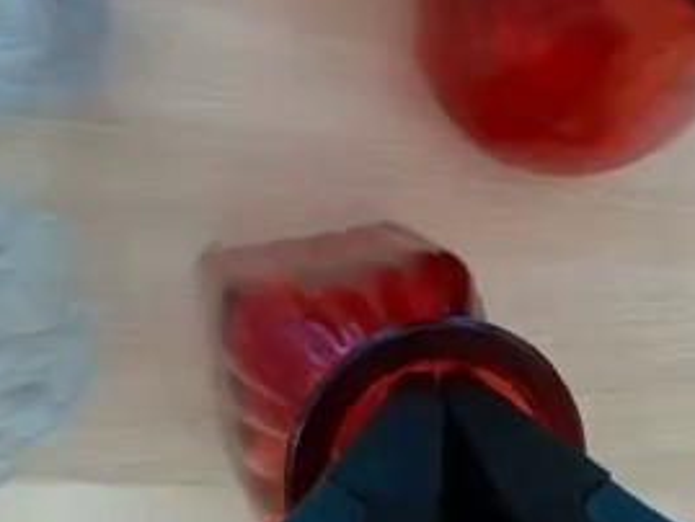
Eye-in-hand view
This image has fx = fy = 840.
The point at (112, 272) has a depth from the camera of 197 mm.
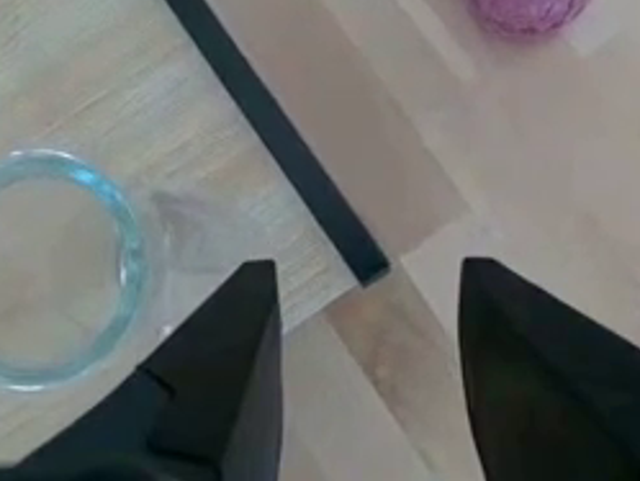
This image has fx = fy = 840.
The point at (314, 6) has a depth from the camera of 457 mm.
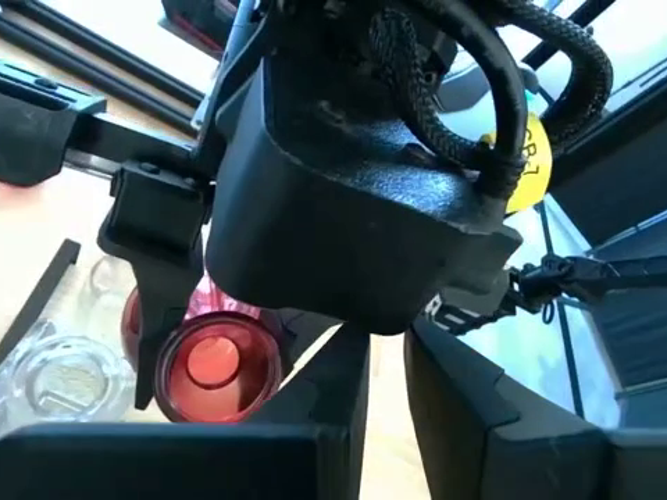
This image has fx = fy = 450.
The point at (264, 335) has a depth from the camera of 173 mm.
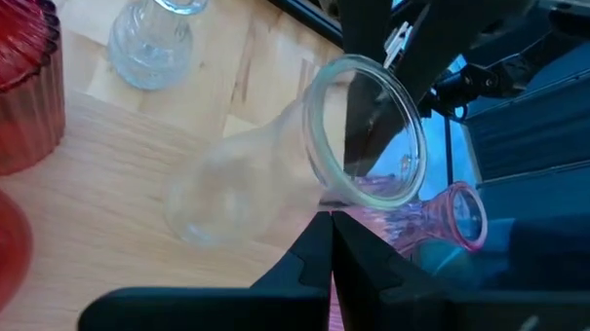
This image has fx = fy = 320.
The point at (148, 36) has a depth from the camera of 298 mm.
